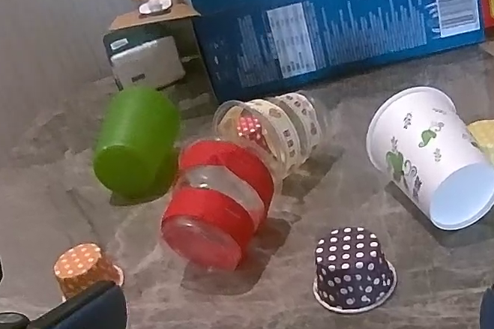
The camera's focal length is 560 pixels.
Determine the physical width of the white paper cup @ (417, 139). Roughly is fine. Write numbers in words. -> six centimetres
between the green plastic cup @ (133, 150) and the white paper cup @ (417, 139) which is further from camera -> the green plastic cup
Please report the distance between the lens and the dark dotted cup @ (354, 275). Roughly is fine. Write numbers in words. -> twenty-nine centimetres
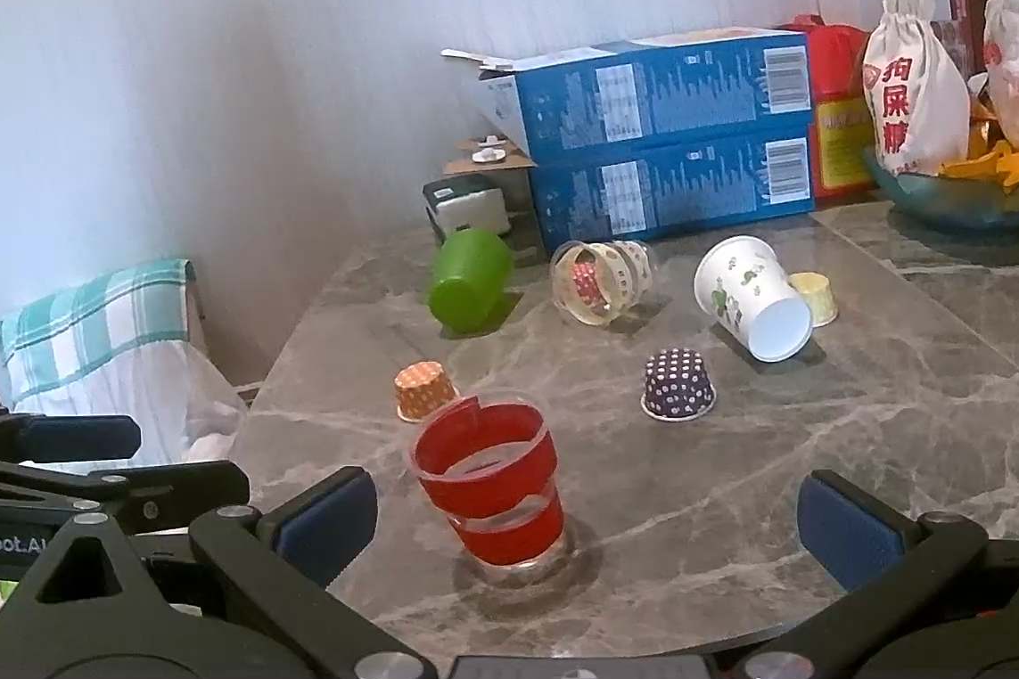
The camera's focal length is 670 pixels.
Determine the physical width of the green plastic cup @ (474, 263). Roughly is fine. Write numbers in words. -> seven centimetres
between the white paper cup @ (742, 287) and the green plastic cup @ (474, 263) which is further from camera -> the green plastic cup
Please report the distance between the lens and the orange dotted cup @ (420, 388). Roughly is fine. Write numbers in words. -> forty-five centimetres
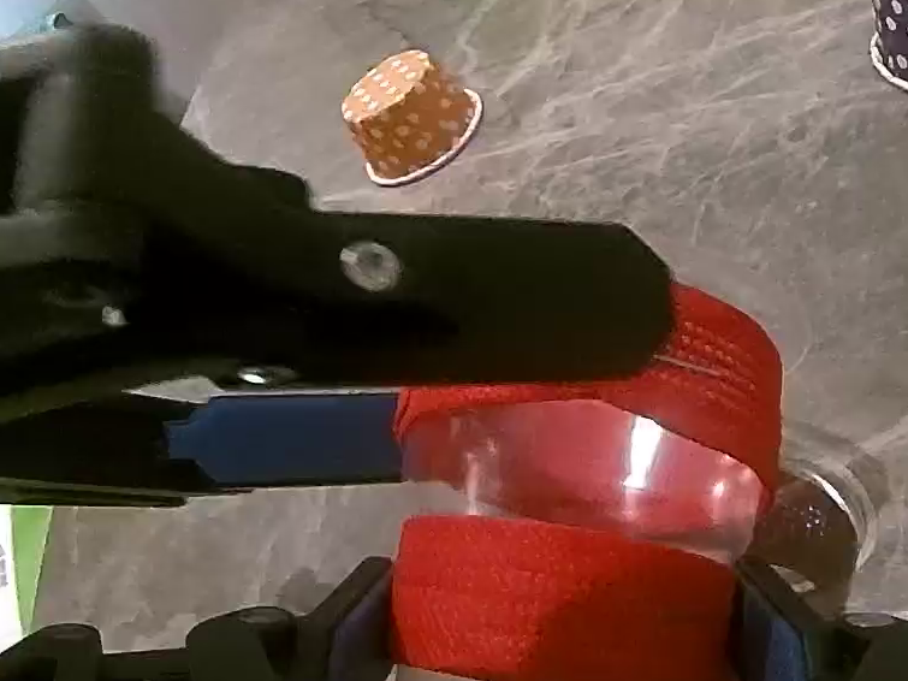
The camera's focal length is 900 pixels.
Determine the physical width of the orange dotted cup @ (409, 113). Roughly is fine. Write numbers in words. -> four centimetres
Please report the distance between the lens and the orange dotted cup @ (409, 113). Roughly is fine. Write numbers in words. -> twenty-nine centimetres
